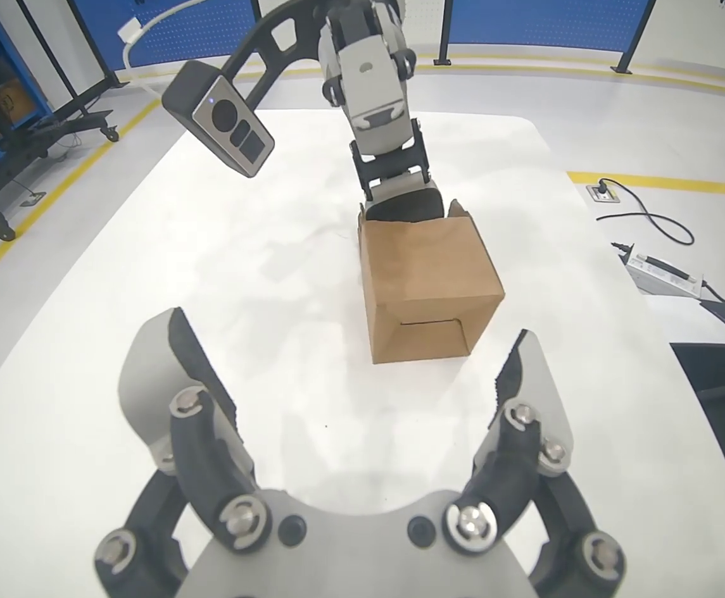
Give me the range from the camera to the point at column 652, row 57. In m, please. 2.338 m
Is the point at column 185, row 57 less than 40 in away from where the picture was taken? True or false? False
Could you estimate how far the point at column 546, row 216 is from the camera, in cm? 36.7 cm
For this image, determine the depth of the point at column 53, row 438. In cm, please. 20.4 cm
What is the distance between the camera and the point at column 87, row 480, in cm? 18.6 cm
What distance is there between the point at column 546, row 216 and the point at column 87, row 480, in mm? 504 mm
